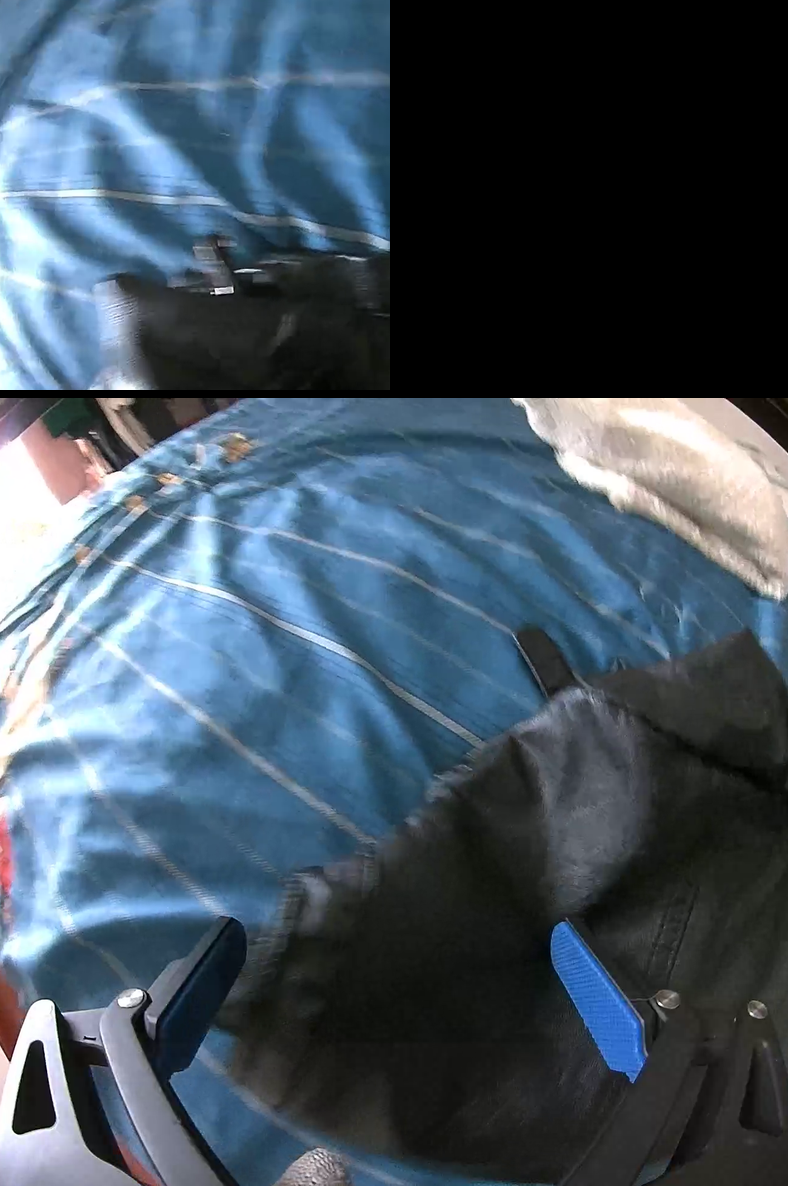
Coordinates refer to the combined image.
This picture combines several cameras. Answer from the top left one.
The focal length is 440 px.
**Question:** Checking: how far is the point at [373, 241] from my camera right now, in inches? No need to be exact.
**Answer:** It's 6 inches away.

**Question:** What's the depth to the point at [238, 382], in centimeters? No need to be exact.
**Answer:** Approximately 10 centimeters.

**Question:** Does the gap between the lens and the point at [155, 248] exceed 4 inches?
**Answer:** yep

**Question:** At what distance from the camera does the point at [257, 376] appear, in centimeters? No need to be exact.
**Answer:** The point at [257, 376] sits about 10 centimeters away.

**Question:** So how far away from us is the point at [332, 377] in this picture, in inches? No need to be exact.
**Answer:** That's 4 inches.

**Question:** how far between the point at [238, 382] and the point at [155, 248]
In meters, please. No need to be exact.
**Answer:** They're about 0.13 meters apart.

